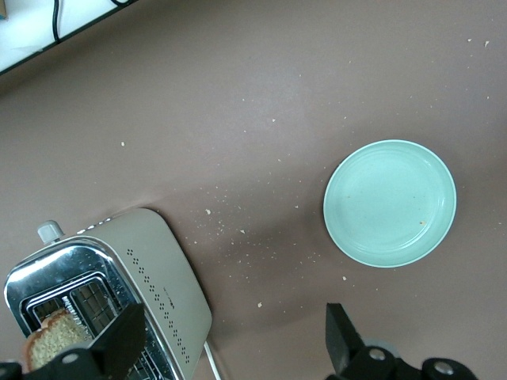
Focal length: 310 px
the bread slice at (51, 342) alignment move from the gripper's centerline:
0.218 metres left, then 0.120 metres down
TCP approach distance the bread slice at (51, 342):
0.166 metres
